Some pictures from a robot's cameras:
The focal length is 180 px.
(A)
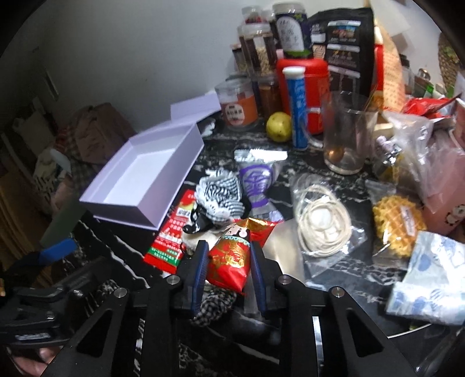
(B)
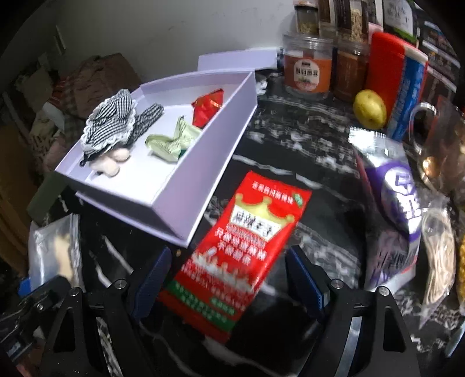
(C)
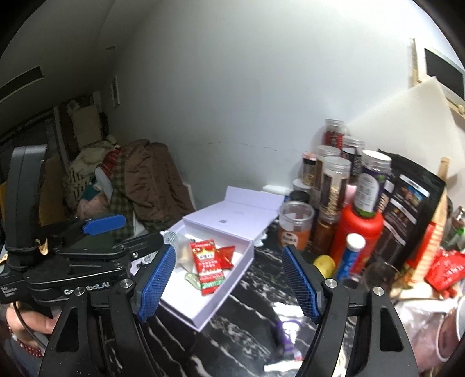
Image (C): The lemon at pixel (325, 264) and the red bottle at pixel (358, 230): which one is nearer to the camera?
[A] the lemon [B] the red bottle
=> [B]
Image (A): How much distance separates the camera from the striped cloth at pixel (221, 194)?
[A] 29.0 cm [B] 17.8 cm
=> [B]
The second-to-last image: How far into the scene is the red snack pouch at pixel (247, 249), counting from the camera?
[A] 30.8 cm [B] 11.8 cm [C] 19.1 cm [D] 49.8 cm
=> [B]
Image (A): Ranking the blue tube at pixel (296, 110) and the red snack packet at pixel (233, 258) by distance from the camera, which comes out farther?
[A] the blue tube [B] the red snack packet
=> [A]
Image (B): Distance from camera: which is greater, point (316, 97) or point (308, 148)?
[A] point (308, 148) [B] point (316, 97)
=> [B]
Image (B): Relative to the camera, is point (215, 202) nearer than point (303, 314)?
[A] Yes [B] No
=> [B]
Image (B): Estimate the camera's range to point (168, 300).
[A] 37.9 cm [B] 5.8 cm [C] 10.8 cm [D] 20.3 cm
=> [C]
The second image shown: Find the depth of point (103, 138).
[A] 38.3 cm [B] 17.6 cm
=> [B]
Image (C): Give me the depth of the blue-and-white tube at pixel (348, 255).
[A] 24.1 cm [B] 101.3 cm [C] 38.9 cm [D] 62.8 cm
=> [A]
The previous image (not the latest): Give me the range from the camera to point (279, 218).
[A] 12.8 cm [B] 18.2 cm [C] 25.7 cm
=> [A]
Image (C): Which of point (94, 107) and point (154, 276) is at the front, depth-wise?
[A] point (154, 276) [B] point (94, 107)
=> [A]
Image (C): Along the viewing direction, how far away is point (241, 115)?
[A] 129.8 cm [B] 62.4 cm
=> [B]
